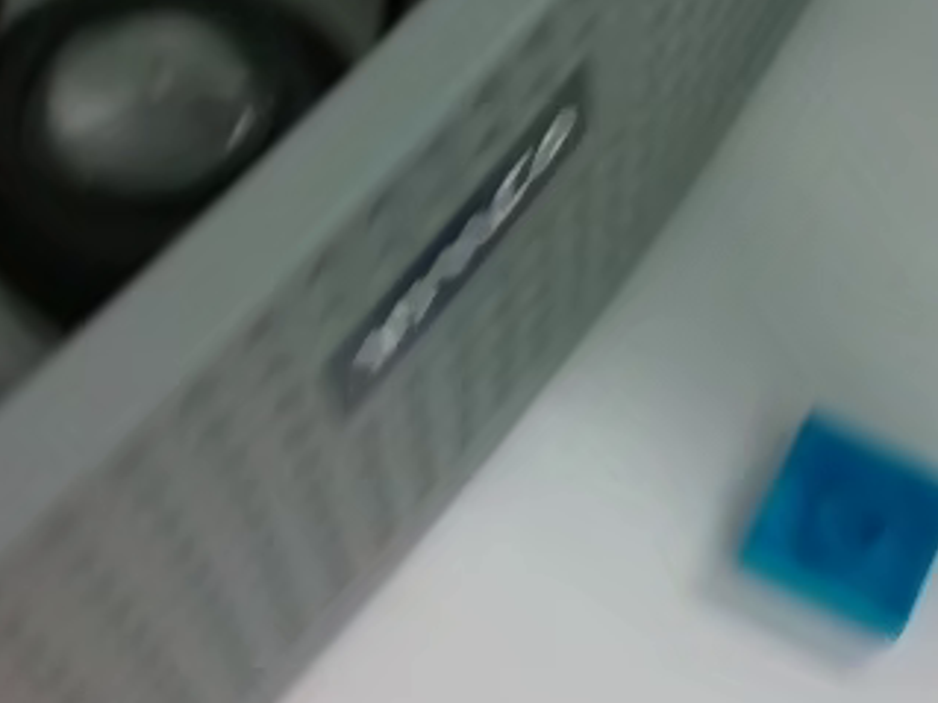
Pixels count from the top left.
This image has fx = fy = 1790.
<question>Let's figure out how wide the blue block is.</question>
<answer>Approx. 0.030 metres</answer>
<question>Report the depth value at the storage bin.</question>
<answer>Approx. 0.183 metres</answer>
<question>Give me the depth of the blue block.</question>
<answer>Approx. 0.319 metres</answer>
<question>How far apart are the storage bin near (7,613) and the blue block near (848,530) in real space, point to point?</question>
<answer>Approx. 0.171 metres</answer>
